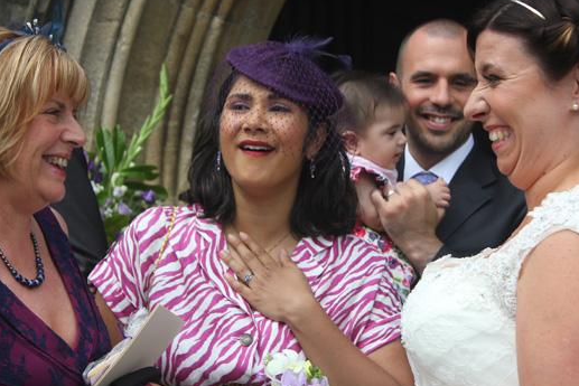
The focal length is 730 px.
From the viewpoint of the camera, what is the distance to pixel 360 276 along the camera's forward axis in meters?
2.33

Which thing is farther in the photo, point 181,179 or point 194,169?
point 181,179

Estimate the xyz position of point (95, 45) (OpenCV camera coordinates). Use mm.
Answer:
(-1163, -888, 4357)

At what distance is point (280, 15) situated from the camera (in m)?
5.98

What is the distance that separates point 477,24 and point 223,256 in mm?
1043

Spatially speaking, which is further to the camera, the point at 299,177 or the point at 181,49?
the point at 181,49

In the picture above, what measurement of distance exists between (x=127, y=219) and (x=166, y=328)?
1.55 m

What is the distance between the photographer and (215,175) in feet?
8.25

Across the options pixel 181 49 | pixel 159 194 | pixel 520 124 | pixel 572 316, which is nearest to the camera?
pixel 572 316

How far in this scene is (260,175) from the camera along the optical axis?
232 cm

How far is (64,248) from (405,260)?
1226 millimetres

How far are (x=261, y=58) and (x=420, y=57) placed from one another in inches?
40.3

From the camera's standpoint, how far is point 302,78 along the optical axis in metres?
2.38

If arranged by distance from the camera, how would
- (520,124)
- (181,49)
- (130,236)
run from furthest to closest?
(181,49)
(130,236)
(520,124)

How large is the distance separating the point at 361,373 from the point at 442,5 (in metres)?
4.99

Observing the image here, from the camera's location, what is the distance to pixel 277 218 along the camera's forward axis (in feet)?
8.12

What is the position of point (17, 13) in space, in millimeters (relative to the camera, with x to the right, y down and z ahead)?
(-1564, -1030, 4160)

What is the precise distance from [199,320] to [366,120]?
1.16 metres

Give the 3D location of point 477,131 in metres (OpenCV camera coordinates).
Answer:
(0.82, -0.27, 3.19)

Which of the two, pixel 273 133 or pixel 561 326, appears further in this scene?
pixel 273 133

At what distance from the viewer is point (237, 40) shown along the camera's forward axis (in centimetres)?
471

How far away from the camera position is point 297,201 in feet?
8.31

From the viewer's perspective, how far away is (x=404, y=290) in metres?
2.58
